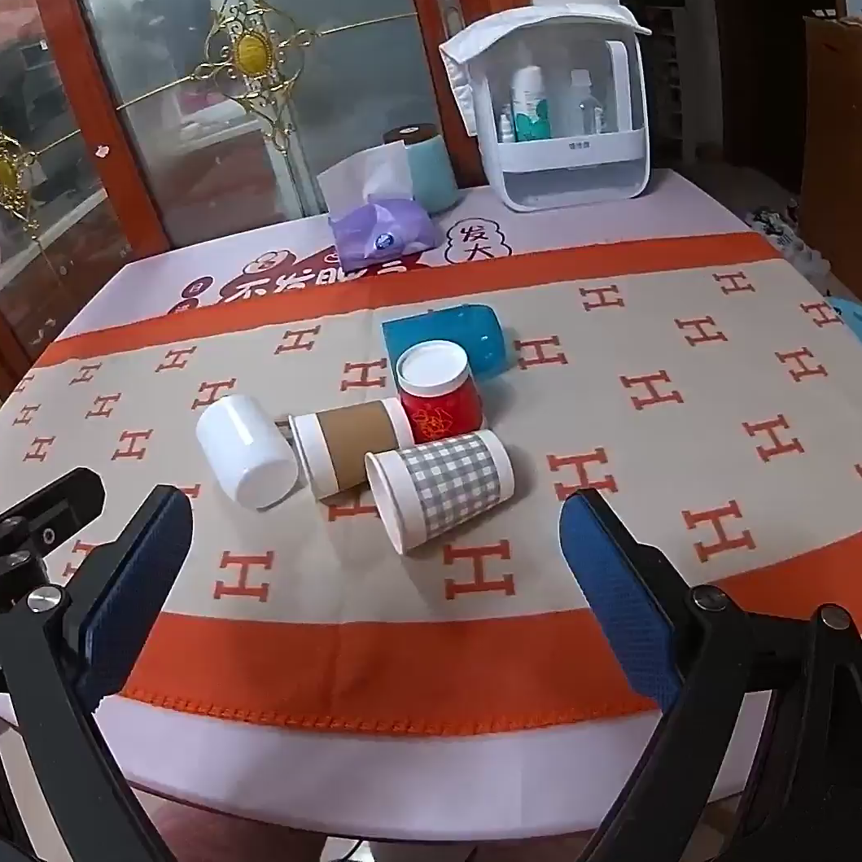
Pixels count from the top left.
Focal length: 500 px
If I crop a thin strip at a time from the right side, which of the white cup at pixel (247, 452) or the red cup at pixel (438, 391) stays in the picture longer? the white cup
If the wrist rolled 180 degrees so the camera is upside down, would the red cup at pixel (438, 391) show up to the right or left of the white cup at pixel (247, 452)? left
